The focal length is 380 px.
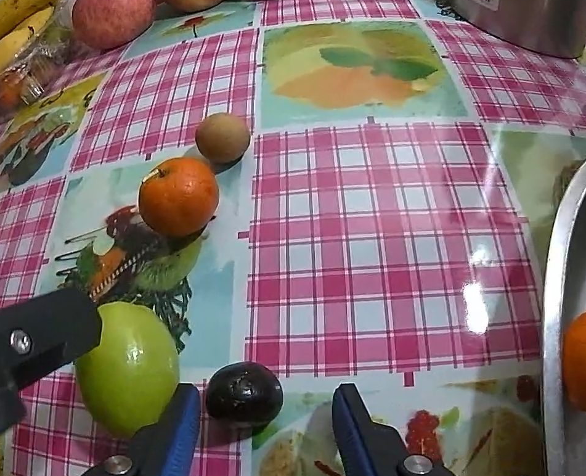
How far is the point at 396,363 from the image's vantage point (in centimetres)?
12.8

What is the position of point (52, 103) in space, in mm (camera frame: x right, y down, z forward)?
(-203, -126, 267)

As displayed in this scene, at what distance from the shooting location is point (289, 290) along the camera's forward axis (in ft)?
0.49

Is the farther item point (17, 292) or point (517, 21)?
point (517, 21)

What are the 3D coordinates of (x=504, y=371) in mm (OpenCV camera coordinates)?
(81, 46, 120)

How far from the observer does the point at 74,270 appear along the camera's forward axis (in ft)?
0.57

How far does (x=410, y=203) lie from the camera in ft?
0.53

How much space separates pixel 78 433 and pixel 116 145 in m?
0.17

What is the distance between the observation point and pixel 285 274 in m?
0.15

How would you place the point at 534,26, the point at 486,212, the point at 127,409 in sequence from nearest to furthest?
the point at 127,409
the point at 486,212
the point at 534,26

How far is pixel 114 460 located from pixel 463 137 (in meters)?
0.20

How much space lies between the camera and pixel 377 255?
0.15m

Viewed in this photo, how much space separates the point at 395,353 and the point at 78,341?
10.6 cm

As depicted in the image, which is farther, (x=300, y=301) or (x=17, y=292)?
(x=17, y=292)

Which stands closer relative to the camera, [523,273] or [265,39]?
[523,273]

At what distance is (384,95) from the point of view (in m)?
0.20

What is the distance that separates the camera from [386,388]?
0.408ft

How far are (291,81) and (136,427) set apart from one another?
196 mm

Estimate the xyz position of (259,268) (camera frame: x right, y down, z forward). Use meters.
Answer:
(-0.014, 0.013, 0.156)

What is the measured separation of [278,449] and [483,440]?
76mm

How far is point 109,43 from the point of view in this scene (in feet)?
0.94

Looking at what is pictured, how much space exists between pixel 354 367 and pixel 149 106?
20.0 centimetres

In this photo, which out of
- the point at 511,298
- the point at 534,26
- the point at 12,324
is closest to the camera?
the point at 12,324
